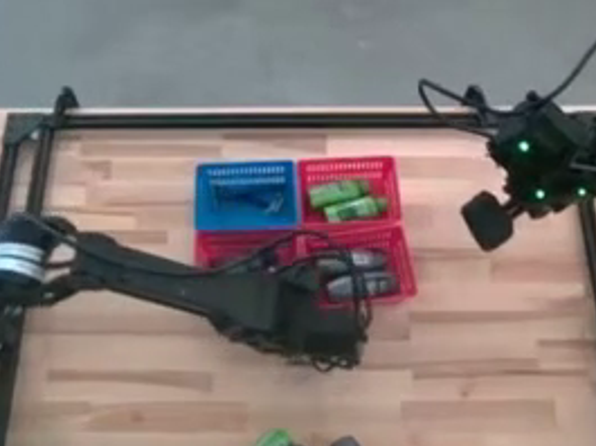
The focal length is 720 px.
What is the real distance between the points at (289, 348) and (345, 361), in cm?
15.1
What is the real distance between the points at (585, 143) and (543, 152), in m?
0.043
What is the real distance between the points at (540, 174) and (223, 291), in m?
0.381
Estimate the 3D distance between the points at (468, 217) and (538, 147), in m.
0.128
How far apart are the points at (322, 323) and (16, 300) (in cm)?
31.9
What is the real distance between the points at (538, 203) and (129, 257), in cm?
47.0
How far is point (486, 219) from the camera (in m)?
0.833
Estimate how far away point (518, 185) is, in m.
0.853
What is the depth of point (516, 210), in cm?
86.5
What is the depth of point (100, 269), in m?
0.687
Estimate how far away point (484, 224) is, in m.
0.833
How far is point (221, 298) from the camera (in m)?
0.738
